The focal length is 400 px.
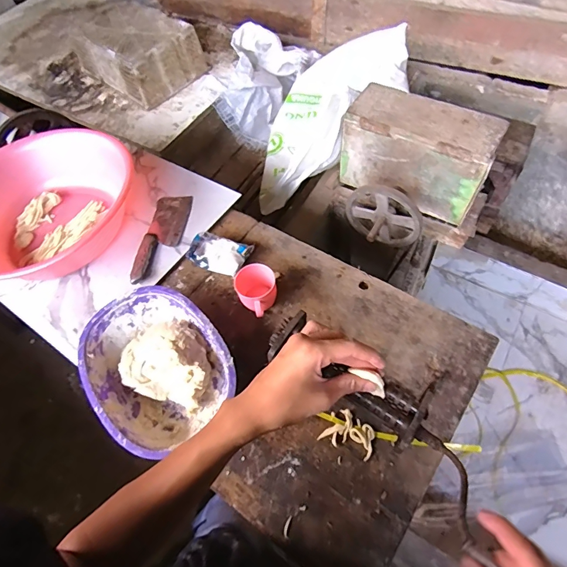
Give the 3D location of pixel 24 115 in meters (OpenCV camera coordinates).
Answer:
(-0.650, -0.422, 0.997)

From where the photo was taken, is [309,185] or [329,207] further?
[309,185]

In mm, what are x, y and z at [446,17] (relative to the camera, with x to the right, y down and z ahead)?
(586, -955, 1429)

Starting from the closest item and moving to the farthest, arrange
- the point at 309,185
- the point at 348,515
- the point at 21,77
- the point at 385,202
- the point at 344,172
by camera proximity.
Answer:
the point at 348,515 < the point at 385,202 < the point at 344,172 < the point at 309,185 < the point at 21,77

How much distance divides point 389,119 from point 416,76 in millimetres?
767

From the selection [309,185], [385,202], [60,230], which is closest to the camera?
[60,230]

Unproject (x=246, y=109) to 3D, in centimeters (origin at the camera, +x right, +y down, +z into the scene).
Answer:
(-14.5, -68.9, 157.3)

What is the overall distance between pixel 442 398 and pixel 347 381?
1.094ft

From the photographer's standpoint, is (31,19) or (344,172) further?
(31,19)

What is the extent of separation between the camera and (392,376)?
67.7 cm

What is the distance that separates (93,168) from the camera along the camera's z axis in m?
0.999

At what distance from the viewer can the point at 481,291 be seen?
66.01 inches

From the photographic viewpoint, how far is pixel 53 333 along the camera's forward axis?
79.1 cm

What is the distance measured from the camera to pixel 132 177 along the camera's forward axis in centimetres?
99.3

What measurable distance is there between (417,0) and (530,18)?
37.9 cm

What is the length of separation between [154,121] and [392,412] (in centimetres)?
143.3

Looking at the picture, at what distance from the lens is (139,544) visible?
376 mm

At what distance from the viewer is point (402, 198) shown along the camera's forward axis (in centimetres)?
95.3

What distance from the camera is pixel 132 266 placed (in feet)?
2.679

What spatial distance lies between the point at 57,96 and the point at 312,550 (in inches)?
74.46

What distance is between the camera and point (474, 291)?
167.5 centimetres

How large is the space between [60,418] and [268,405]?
1.468 metres

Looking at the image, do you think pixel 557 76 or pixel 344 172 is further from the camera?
pixel 557 76
